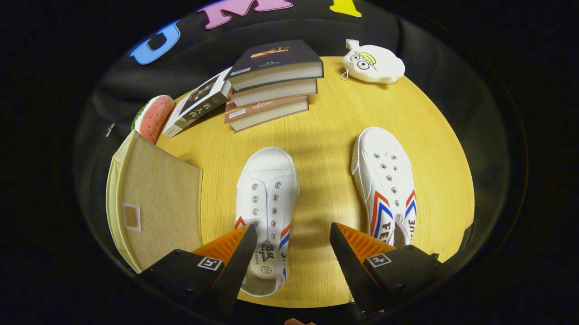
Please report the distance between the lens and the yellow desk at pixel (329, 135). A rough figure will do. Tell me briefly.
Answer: The depth is 10 inches.
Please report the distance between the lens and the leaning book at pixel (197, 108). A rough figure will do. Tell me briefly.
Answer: The depth is 11 inches.
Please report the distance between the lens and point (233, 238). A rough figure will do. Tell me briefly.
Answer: The depth is 4 inches.
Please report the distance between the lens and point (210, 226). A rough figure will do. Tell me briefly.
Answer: The depth is 9 inches.
